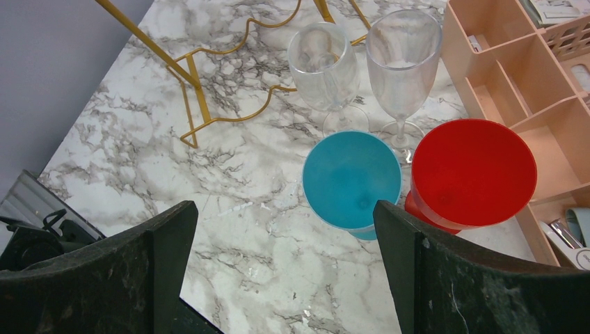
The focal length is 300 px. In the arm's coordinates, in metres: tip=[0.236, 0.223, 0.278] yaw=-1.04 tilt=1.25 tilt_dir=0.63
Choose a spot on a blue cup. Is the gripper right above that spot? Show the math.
Blue cup: at (351, 168)
Where the gripper would land: (354, 253)
Gap right in the image ≈ 0.015 m
Gap up in the image ≈ 0.075 m
Image right, in the arm's axes = (cos(yaw), sin(yaw)) = (cos(-1.04), sin(-1.04)) = (0.506, -0.862)
Image up, in the arm's axes = (-sin(yaw), cos(yaw)) = (0.862, 0.506)
Move = gap right × image right + gap up × image up = 0.015 × (0.506, -0.862) + 0.075 × (0.862, 0.506) = (0.072, 0.025) m
Target = tip + move = (0.236, 0.223) + (0.072, 0.025) = (0.308, 0.248) m
Length of the move = √(0.072² + 0.025²) = 0.076 m
Lined up (within 0.02 m)? 0.076 ≥ 0.02, so no
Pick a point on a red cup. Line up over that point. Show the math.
Red cup: at (474, 167)
Where the gripper would land: (354, 253)
Gap right in the image ≈ 0.117 m
Gap up in the image ≈ 0.049 m
Image right, in the arm's axes = (cos(yaw), sin(yaw)) = (cos(-1.04), sin(-1.04)) = (0.506, -0.862)
Image up, in the arm's axes = (-sin(yaw), cos(yaw)) = (0.862, 0.506)
Move = gap right × image right + gap up × image up = 0.117 × (0.506, -0.862) + 0.049 × (0.862, 0.506) = (0.101, -0.076) m
Target = tip + move = (0.236, 0.223) + (0.101, -0.076) = (0.337, 0.147) m
Length of the move = √(0.101² + (-0.076)²) = 0.126 m
Lined up to begin with (within 0.02 m)? 0.126 ≥ 0.02, so no
